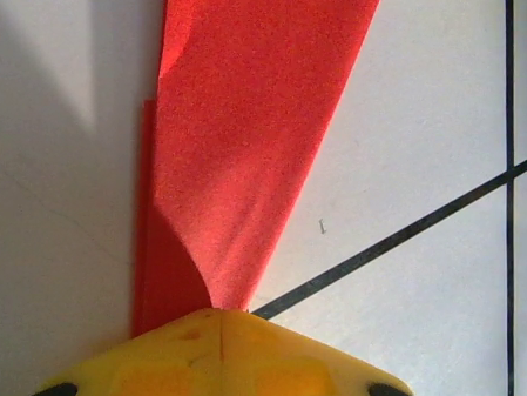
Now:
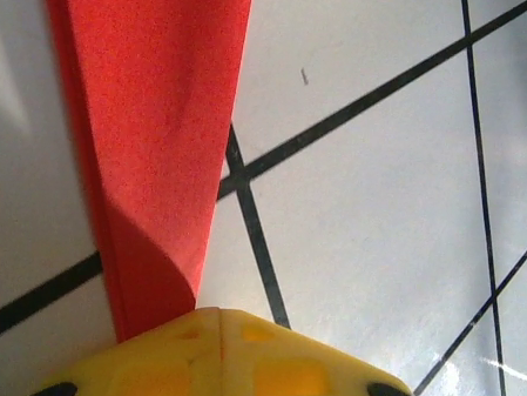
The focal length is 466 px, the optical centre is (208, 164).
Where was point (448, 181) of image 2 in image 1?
[470, 314]
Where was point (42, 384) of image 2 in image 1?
on the gripper
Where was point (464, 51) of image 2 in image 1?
[504, 185]
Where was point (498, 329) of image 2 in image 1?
out of view
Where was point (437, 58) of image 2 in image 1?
[472, 195]
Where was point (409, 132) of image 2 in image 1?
[430, 269]
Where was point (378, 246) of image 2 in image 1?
hidden
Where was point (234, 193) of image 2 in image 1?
hidden
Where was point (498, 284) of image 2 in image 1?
out of view
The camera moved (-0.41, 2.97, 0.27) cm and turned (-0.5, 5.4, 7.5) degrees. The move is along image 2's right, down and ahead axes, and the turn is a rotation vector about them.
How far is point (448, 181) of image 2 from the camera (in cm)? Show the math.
Match in image 1: (470, 314)
Lens distortion: small
With the camera's turn undone = (470, 314) rotated by (0.5, -5.4, -7.5) degrees = (430, 272)
Parallax in y = 272 - 181 = 91 px
Pixels from centre = 272 - 164 = 108 px
Depth = (focal length * move down - pixels from centre * move ahead) / parallax = (466 * 2.97 - 108 * 0.27) / 91 = (1384.02 - 29.16) / 91 = 1354.86 / 91 = 14.9 cm
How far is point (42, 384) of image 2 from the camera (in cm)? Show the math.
Match in image 1: it moves with the camera, so can't triangulate
Depth by eye: about 7.6 cm
